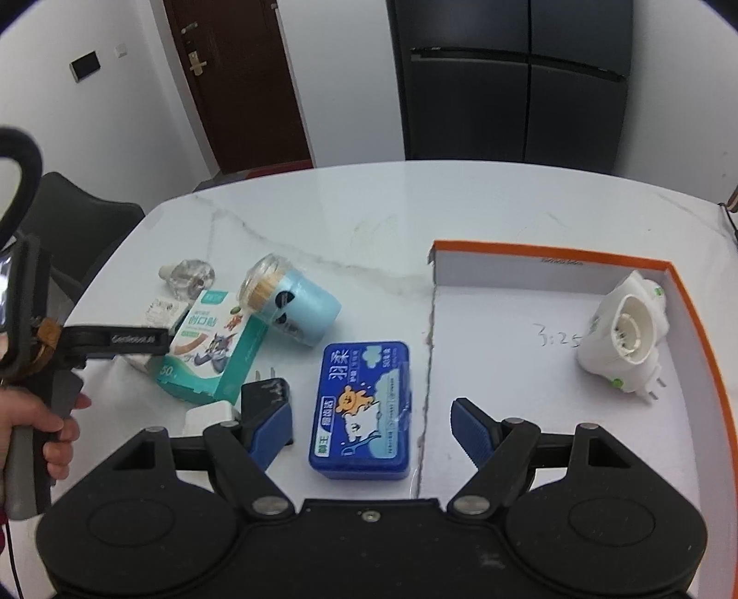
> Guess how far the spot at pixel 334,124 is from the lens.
104.5 centimeters
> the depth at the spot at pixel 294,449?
21.7 centimeters
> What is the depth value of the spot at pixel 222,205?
44.8 centimeters
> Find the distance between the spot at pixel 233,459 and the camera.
7.1 centimeters
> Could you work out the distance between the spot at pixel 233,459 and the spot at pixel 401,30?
119.4 centimeters
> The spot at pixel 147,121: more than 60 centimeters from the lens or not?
yes
